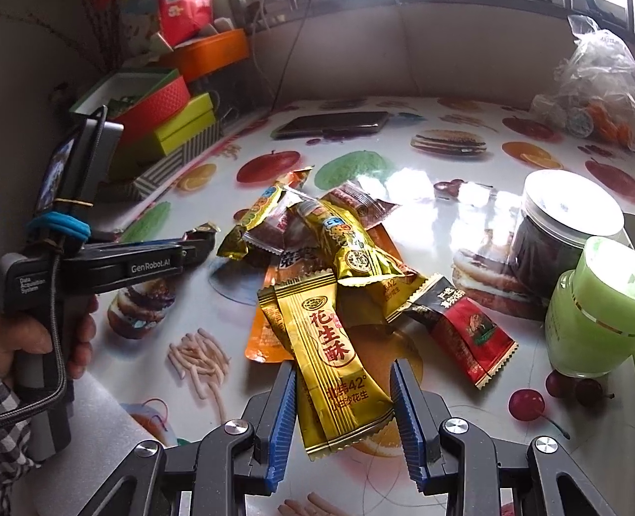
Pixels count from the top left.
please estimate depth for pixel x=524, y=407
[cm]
That's 11.4 cm.
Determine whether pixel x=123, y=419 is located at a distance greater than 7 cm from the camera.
yes
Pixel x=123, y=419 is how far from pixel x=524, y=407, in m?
Approximately 0.249 m.
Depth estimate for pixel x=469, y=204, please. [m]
Depth: 0.236 m.
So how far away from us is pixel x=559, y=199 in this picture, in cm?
Roughly 13.2 cm from the viewpoint.
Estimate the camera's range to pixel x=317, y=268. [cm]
Depth: 20.5 cm.
